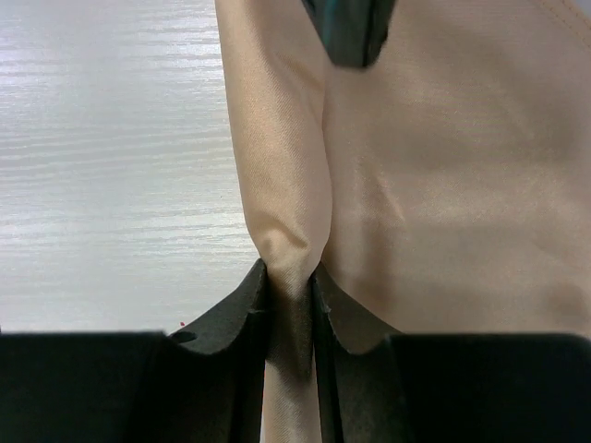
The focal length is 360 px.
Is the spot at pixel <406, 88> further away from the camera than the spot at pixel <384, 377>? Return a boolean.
True

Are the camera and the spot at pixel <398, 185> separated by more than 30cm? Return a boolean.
False

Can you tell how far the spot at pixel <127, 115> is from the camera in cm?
Around 15.0cm.

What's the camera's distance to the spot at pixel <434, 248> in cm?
Around 14.9cm.

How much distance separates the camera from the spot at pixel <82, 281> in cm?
Around 16.5cm.

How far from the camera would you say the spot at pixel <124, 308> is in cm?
Around 16.6cm.

